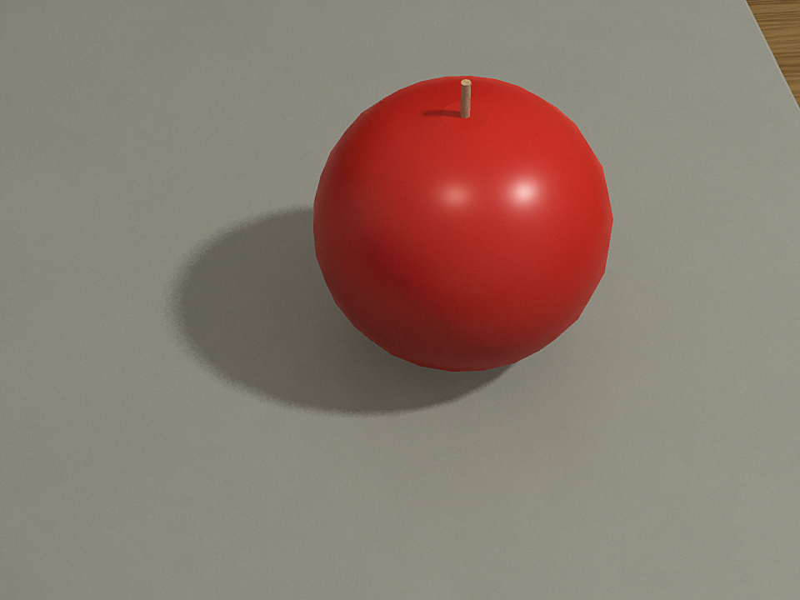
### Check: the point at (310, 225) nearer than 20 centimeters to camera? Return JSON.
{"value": false}

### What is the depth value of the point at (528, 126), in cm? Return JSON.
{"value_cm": 31}

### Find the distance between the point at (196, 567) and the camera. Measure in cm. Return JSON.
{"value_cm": 31}

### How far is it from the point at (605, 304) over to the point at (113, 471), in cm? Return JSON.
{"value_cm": 15}

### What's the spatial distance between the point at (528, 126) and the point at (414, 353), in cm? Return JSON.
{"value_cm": 7}

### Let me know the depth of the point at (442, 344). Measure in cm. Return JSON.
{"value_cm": 31}

